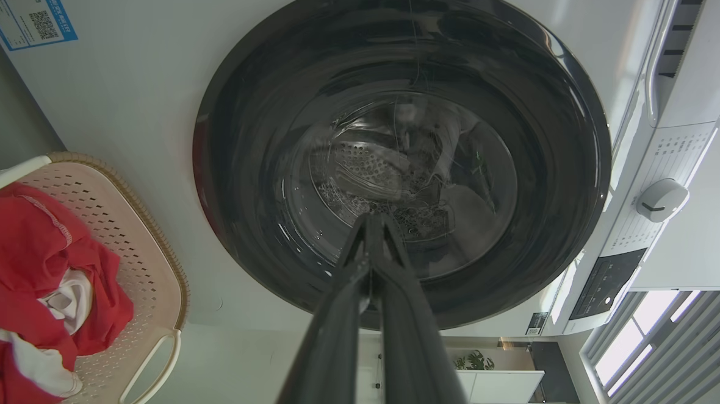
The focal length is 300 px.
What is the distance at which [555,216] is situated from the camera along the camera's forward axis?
338 millimetres

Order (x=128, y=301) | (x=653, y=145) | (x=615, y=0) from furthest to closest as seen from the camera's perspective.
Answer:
(x=128, y=301) > (x=653, y=145) > (x=615, y=0)

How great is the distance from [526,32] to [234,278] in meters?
0.520

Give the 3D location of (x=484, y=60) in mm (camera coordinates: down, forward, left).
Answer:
(-132, 275, -115)

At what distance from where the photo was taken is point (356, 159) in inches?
15.54

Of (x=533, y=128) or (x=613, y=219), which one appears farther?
(x=613, y=219)

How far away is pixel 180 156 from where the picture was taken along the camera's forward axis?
1.249ft

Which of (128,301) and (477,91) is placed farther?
(128,301)

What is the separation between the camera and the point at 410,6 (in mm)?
257

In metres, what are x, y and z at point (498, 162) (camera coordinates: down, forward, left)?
(-0.047, 0.346, -0.162)

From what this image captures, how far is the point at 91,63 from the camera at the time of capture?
32.8cm

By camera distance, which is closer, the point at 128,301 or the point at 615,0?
the point at 615,0

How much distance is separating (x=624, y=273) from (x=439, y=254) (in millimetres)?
292

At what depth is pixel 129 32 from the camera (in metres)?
0.307

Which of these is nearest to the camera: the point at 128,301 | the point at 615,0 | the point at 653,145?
the point at 615,0

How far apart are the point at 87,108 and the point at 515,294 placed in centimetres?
60.7

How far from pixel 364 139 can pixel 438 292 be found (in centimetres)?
27.0

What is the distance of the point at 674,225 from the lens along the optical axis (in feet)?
1.266

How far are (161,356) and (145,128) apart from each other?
1.037 ft

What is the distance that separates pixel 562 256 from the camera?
35.8 centimetres

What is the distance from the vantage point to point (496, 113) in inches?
12.10

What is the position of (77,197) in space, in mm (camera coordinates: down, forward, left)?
(-5, 360, 347)

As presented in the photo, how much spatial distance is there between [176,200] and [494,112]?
0.424 m
